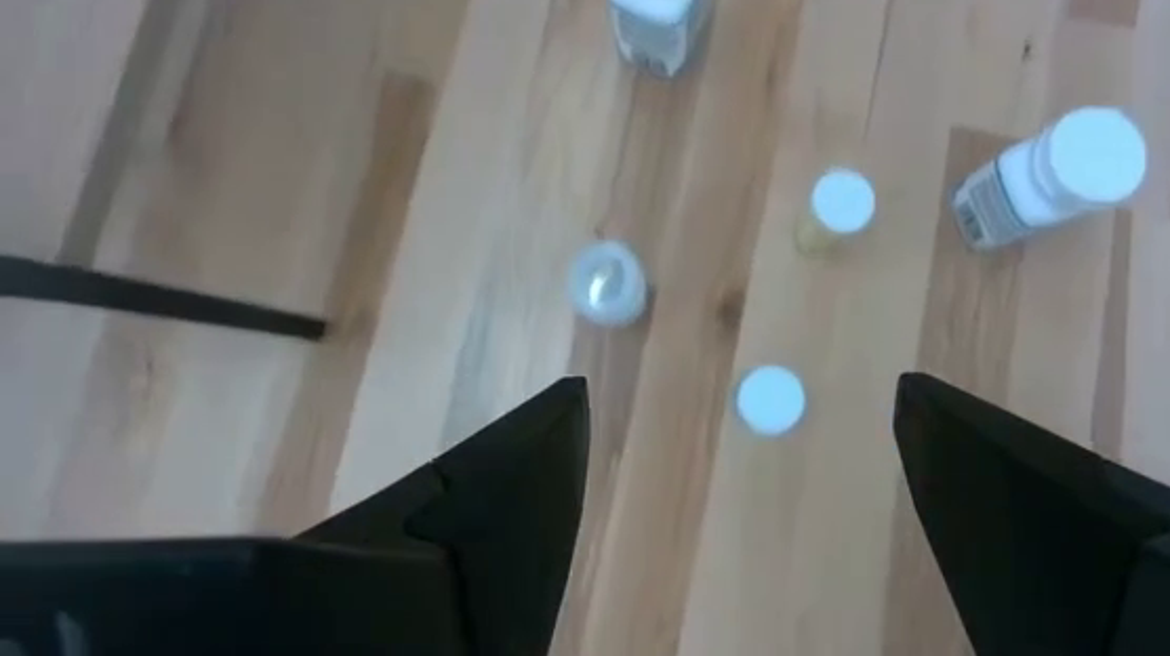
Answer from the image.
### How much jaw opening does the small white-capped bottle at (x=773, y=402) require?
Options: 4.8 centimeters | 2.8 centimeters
2.8 centimeters

